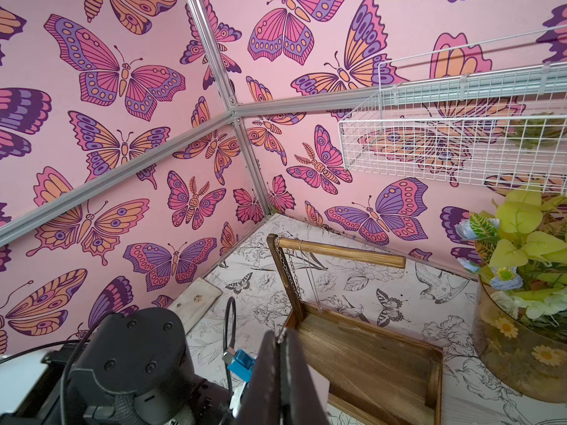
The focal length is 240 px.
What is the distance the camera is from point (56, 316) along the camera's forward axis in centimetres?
59.7

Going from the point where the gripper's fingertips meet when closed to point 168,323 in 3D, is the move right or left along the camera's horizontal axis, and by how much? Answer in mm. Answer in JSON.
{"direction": "left", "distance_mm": 86}

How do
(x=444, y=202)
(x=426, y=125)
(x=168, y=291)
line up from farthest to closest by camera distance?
(x=168, y=291) → (x=444, y=202) → (x=426, y=125)

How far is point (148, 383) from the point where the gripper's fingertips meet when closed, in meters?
0.11

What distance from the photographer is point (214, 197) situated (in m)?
0.85

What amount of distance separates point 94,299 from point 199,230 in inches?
13.18

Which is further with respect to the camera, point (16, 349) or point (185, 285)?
point (185, 285)

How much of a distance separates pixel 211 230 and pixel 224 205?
100mm

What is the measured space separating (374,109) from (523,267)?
1.165ft

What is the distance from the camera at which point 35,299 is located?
1.842ft

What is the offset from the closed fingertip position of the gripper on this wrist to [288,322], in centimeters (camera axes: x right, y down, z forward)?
(1.2, 19.0, 46.4)

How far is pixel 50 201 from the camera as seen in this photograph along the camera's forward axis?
54.1 cm

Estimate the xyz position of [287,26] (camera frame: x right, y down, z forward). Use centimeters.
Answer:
(1.0, -40.4, 55.0)

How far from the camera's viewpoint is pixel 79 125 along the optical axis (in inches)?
21.94

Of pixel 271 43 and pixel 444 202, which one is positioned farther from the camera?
pixel 271 43

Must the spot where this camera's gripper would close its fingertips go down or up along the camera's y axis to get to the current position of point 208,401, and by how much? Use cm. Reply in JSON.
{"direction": "down", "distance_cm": 10.1}

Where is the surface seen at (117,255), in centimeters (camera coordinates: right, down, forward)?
(-47.1, 11.2, 66.8)

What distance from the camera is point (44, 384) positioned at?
0.645 ft

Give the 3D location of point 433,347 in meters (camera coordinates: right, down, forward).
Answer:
(0.270, 0.227, 0.440)

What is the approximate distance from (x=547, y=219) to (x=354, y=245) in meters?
0.41

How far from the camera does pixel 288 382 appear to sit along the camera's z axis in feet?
0.23

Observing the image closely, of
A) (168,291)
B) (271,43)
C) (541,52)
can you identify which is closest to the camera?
(541,52)

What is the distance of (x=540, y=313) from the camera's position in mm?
321

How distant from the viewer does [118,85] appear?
0.59 meters

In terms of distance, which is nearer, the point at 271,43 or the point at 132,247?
the point at 271,43

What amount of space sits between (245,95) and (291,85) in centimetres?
19.7

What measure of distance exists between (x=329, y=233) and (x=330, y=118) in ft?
1.13
